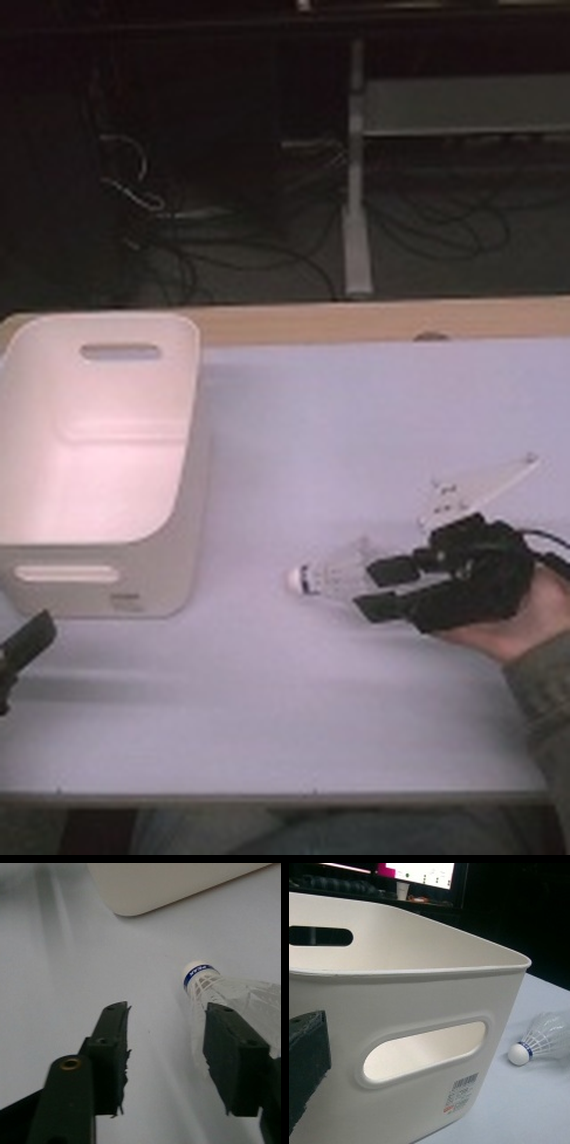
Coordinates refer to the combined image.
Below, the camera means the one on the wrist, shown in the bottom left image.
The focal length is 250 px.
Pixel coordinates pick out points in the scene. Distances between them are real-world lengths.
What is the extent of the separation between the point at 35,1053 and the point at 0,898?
252 millimetres

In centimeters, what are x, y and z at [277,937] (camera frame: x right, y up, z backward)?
(11.2, 5.4, -20.7)

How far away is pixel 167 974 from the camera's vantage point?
0.209 metres

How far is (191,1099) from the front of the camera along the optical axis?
0.154 meters

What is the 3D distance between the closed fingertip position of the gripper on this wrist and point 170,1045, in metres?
0.067

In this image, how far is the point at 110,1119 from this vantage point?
158 mm

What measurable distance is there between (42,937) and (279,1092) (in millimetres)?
270

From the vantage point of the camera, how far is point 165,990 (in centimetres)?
20.1

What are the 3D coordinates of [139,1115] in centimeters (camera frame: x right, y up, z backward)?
(0.0, -6.9, -15.5)

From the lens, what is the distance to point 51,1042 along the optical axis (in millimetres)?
198

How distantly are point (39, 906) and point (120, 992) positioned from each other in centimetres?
18.1

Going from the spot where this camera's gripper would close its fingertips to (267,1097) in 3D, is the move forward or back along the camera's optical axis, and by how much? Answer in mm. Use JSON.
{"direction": "back", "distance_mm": 42}

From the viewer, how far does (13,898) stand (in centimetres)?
33.2

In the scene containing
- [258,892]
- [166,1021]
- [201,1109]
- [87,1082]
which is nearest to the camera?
[87,1082]

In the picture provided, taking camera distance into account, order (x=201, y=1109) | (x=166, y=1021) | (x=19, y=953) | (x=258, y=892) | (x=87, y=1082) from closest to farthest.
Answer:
1. (x=87, y=1082)
2. (x=201, y=1109)
3. (x=166, y=1021)
4. (x=258, y=892)
5. (x=19, y=953)

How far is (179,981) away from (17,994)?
150 mm

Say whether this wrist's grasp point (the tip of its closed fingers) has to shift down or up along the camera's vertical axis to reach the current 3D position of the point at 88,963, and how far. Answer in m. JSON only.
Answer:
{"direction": "up", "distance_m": 0.046}

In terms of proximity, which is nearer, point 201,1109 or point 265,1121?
point 265,1121

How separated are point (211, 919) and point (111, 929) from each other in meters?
0.097

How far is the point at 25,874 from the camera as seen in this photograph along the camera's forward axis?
0.363 meters

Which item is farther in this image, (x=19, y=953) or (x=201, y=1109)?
(x=19, y=953)

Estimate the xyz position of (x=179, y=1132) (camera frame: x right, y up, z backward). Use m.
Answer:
(0.023, -0.075, -0.145)

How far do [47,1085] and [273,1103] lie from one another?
0.059 m

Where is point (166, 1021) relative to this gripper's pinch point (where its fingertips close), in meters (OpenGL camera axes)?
(0.010, -0.005, -0.074)

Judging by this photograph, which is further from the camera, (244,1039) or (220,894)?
(220,894)

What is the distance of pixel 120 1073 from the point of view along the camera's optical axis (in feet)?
0.255

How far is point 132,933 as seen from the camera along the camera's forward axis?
245 millimetres
